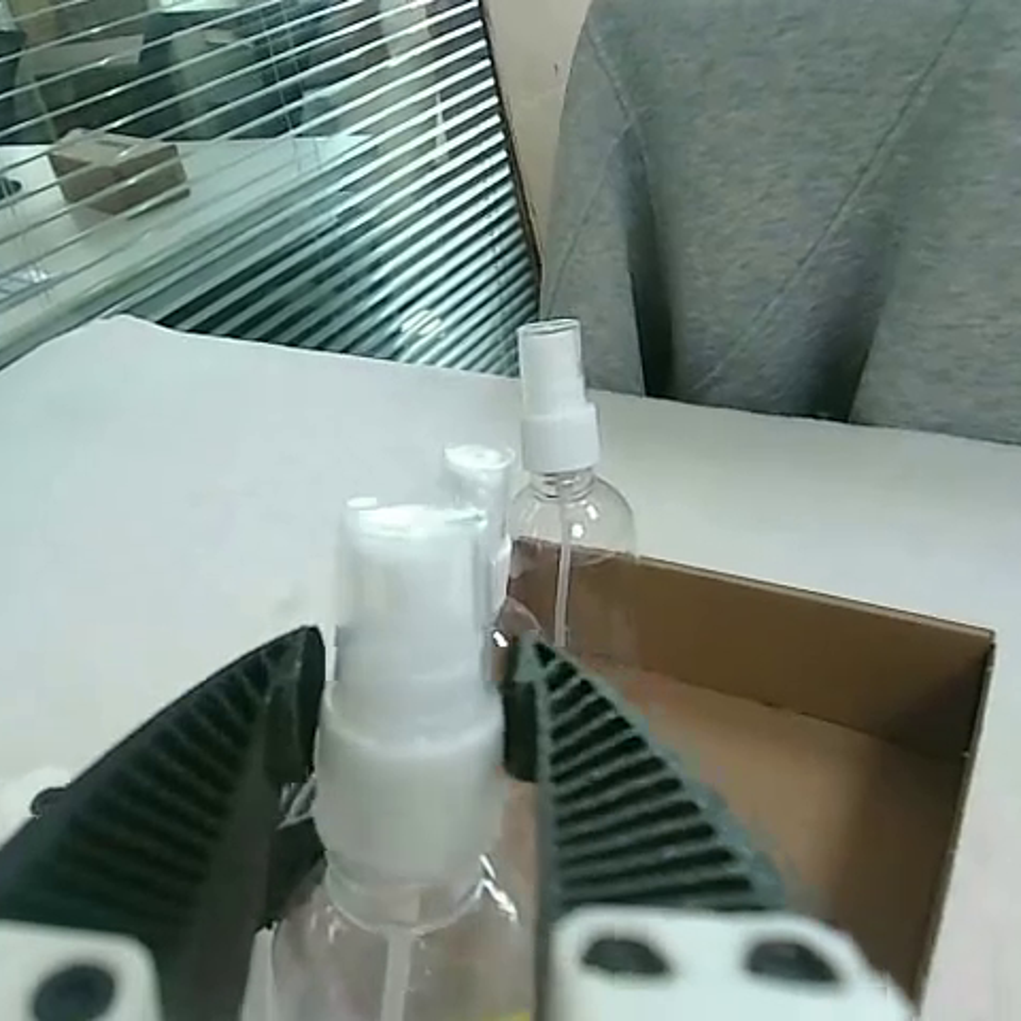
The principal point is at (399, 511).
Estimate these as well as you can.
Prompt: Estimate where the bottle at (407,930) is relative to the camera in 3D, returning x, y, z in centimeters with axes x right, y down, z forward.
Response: (0.2, 5.8, 13.2)

